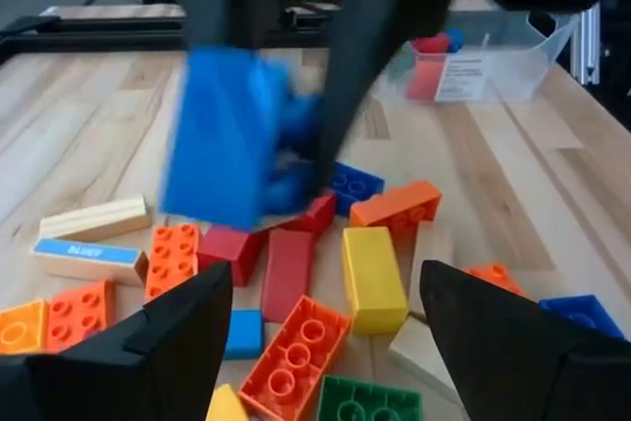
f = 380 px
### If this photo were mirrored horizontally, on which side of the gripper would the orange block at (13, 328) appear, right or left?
right

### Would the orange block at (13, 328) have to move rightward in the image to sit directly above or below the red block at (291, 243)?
yes

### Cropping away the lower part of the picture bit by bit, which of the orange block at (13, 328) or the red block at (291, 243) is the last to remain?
the red block

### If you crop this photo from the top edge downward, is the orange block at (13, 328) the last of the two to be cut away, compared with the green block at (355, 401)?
no

